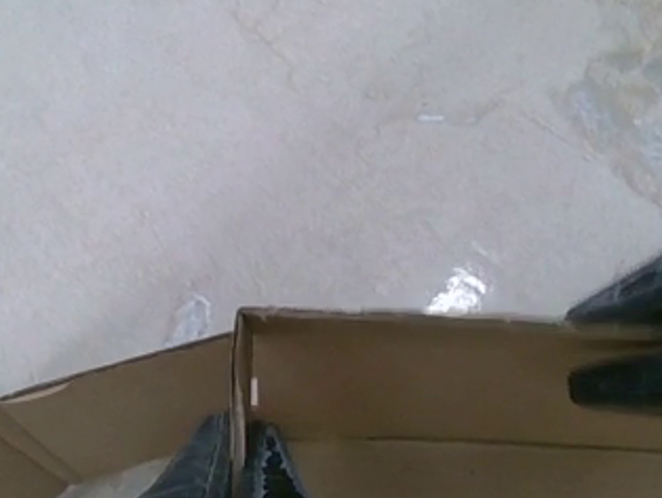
Input: How far is the spot at x=458, y=228 from me, looking through this camera?
a: 28.2 cm b: 19.8 cm
Output: a
Input: Would you say the spot at x=648, y=311 is behind the spot at x=232, y=171, depth-wise, from the camera's view?
a: No b: Yes
Output: a
Input: Is the spot at x=171, y=309 less than 54 cm out from the lens?
a: No b: Yes
Output: b
Input: What distance is the spot at x=450, y=307 from the camera at?
a: 27.1 cm b: 14.2 cm
Output: a
Input: Distance of the spot at x=201, y=87 from camera < 44 cm?
a: No b: Yes
Output: b
Input: What is the true 3D distance from the spot at x=458, y=228 to the spot at x=648, y=311?
a: 15.2 cm b: 7.9 cm
Output: a
